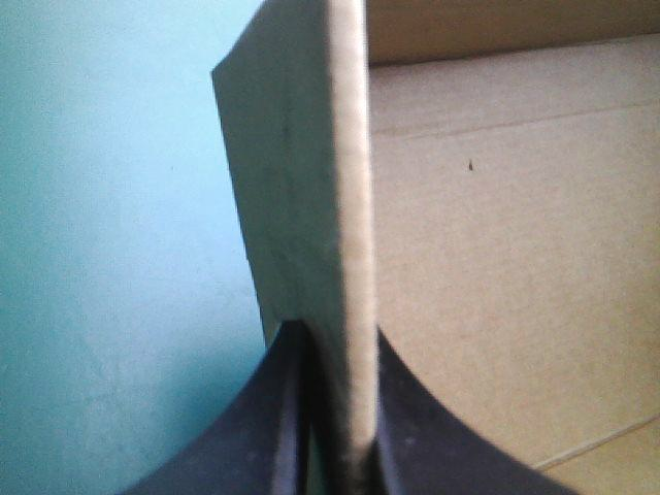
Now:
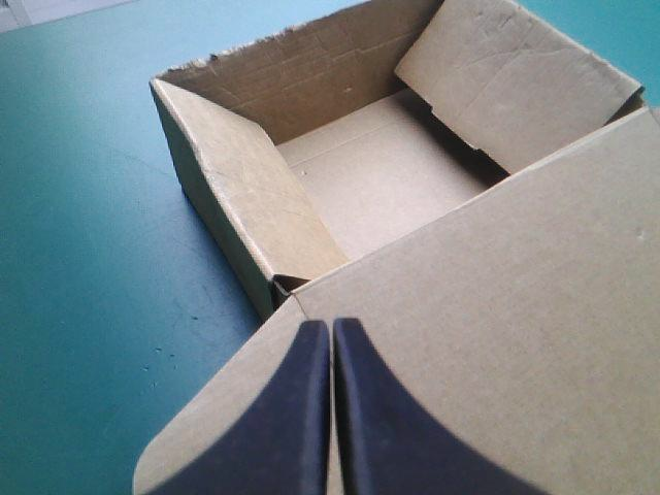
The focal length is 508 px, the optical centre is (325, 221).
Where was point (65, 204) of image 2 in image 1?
out of view
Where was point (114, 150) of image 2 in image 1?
out of view
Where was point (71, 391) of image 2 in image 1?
out of view
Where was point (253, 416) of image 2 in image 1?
on the gripper
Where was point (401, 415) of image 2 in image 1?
on the gripper
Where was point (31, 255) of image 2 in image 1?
out of view
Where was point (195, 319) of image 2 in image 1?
out of view
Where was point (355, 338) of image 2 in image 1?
on the gripper
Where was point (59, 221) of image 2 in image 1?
out of view
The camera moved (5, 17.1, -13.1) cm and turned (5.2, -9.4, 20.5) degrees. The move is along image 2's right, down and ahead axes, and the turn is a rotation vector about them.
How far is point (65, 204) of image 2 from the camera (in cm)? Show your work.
Same point in image 1: out of view, so can't triangulate
Depth ≈ 40.3 cm
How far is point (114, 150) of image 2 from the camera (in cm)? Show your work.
Same point in image 1: out of view, so can't triangulate
Depth ≈ 44.1 cm
